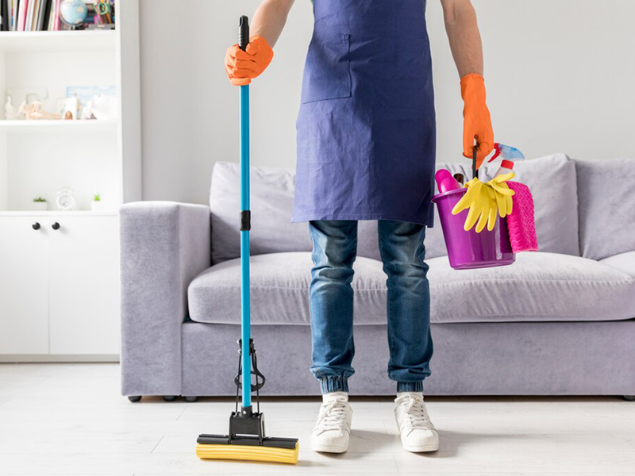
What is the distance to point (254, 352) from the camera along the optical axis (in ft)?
4.31

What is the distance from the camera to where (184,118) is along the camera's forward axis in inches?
105

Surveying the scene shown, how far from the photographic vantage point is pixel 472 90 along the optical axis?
1.45 metres

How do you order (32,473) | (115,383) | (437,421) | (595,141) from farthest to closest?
1. (595,141)
2. (115,383)
3. (437,421)
4. (32,473)

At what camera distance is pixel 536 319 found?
177 centimetres

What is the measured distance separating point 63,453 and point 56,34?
1711 millimetres

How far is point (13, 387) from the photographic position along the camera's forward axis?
1.98m

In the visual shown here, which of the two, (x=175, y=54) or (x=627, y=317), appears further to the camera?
(x=175, y=54)

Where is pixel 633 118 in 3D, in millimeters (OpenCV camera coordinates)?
(1353, -511, 2627)

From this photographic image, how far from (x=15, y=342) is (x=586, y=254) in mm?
2148

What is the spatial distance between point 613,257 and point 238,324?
130 centimetres

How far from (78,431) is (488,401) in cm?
113

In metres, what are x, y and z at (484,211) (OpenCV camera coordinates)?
(0.35, -0.06, 1.28)

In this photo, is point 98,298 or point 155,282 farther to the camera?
point 98,298

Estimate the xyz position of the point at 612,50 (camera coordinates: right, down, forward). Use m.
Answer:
(1.26, -0.80, 2.62)

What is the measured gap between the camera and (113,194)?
8.79 ft

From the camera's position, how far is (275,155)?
268 cm

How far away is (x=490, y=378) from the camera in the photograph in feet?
5.84

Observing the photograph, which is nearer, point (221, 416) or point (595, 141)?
point (221, 416)

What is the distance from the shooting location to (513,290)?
1744mm

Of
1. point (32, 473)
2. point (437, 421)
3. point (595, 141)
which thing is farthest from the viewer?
point (595, 141)

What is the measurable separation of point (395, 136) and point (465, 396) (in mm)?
890

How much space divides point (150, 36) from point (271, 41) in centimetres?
138
